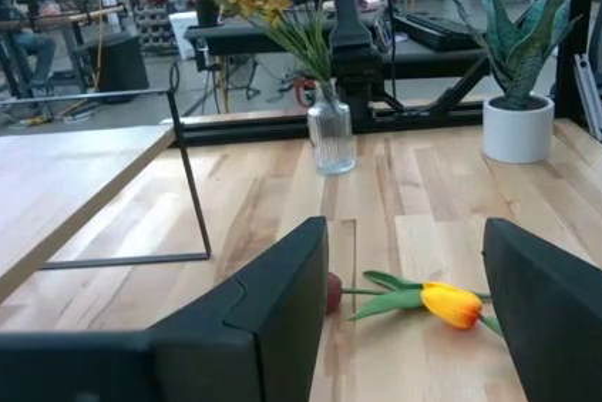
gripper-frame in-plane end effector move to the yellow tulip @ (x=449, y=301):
Right 6 cm and down 19 cm.
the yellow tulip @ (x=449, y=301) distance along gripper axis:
22 cm.
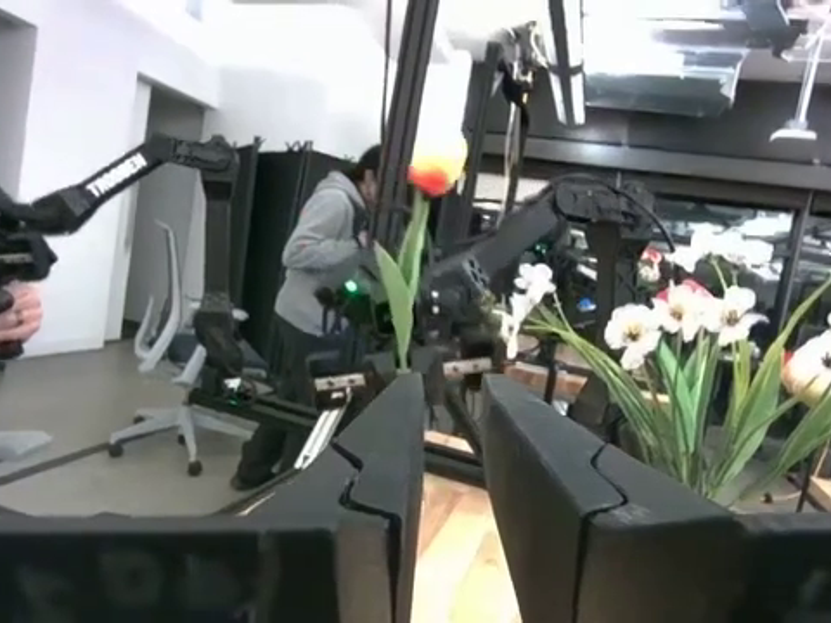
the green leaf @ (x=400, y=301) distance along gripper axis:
39 cm.
